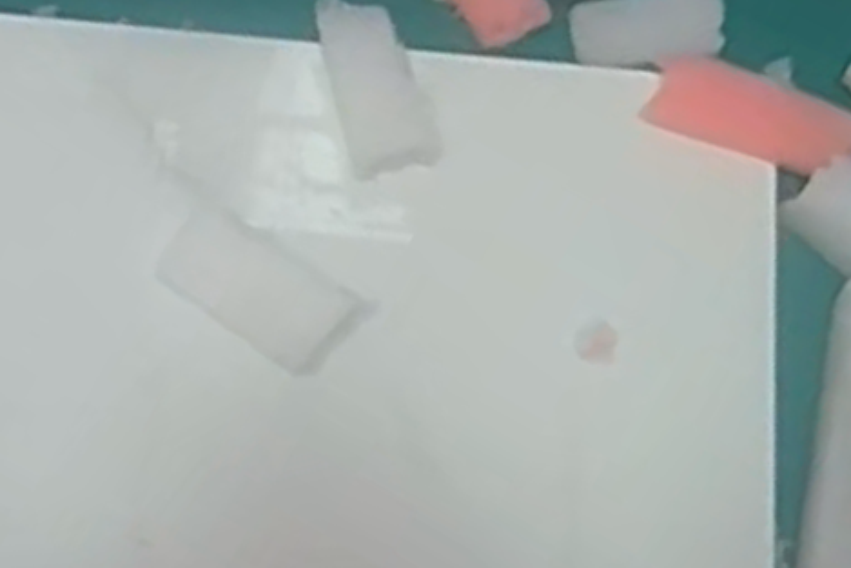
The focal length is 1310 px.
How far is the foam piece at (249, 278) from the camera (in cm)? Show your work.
Opposite edges: (174, 233), (335, 345)
Physical size ≈ 6.7 cm
Size in the image = √((335 - 174)² + (345 - 233)²) = 196 px
Depth = focal length · physical size / size in the image = 1310 · 6.7 / 196 = 44.8 cm
